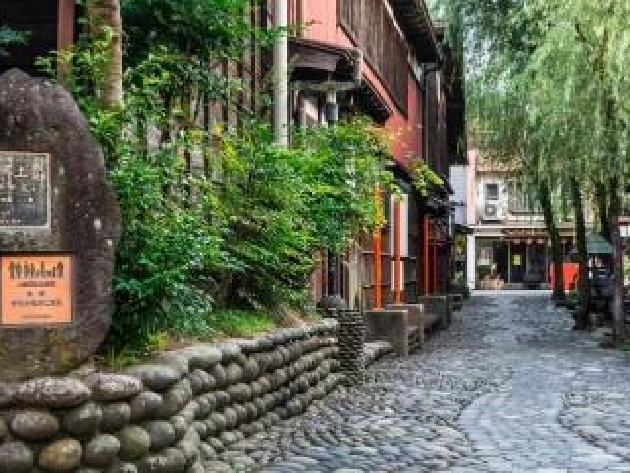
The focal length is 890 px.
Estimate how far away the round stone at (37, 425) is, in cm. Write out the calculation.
Opposite edges: (10, 425), (59, 425)
Actual span: about 26.8 cm
Apparent span = 59 - 10 = 49 px
Depth = focal length * actual span / apparent span = 890 * 26.8 / 49 = 486.8 cm
